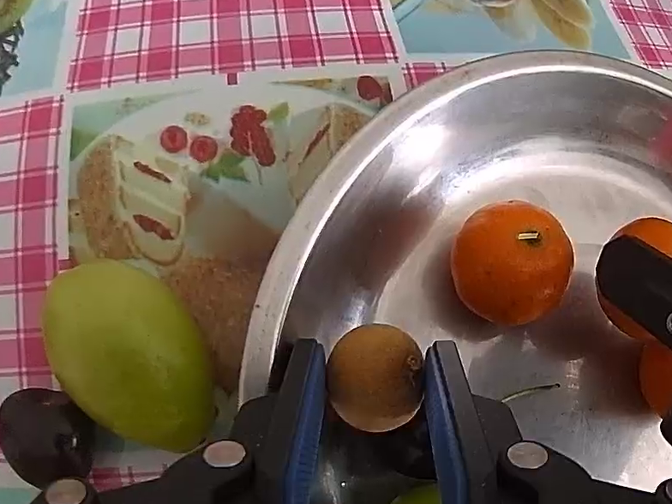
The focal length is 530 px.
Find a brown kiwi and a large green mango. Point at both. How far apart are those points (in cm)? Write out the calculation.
Brown kiwi: pixel (374, 378), depth ≈ 11.9 cm
Large green mango: pixel (127, 355), depth ≈ 10.9 cm
Offset across the image ≈ 5.7 cm
Depth offset = 11.9 - 10.9 = 1.0 cm
Total distance = sqrt(offset across the image^2 + depth offset^2) = sqrt(5.7^2 + 1.0^2) = 5.8 cm
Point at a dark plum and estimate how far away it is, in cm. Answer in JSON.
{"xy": [41, 431], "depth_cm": 10.7}
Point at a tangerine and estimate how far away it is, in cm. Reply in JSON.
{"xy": [512, 264], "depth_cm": 13.9}
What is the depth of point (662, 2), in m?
0.244
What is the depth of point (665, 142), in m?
0.182
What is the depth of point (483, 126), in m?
0.164
